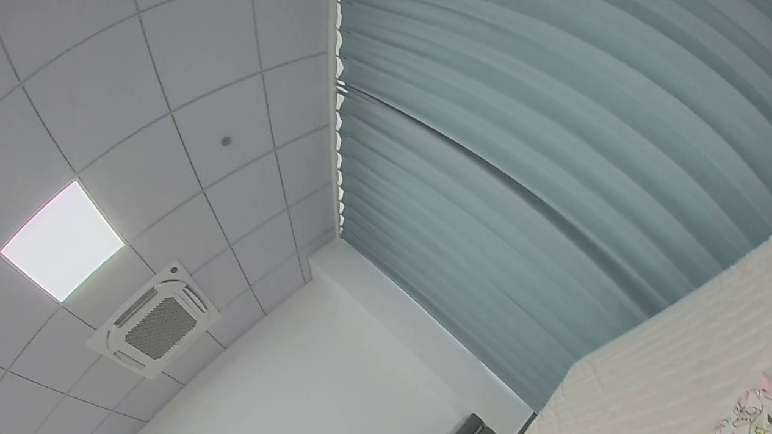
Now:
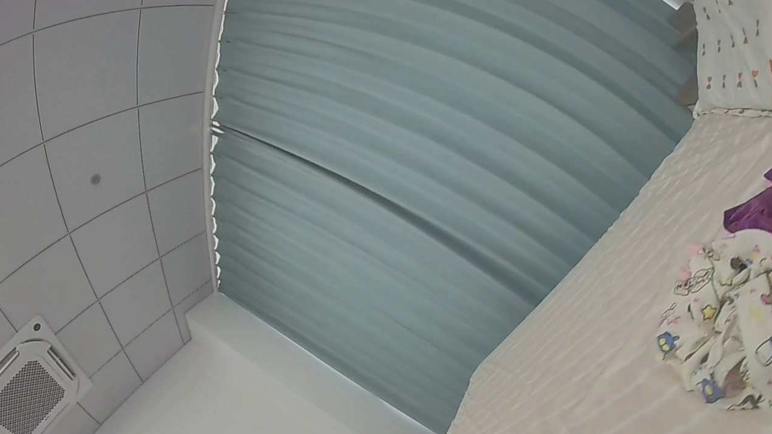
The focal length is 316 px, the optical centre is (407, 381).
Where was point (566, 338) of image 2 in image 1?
[655, 379]
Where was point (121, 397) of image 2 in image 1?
[244, 327]
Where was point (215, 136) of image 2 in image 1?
[341, 95]
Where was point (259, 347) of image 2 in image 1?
[374, 295]
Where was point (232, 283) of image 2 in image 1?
[353, 232]
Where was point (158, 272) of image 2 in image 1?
[285, 221]
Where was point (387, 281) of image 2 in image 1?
[505, 257]
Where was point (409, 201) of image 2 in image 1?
[535, 185]
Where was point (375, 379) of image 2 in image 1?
[479, 343]
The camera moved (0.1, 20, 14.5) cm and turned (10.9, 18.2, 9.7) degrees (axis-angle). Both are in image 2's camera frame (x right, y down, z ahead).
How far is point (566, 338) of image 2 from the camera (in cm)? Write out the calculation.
Same point in image 1: (655, 379)
Lens distortion: too large to triangulate
Estimated depth ~ 91.9 cm
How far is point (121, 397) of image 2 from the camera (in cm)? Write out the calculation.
Same point in image 1: (244, 327)
Lens distortion: too large to triangulate
Estimated depth ~ 242.6 cm
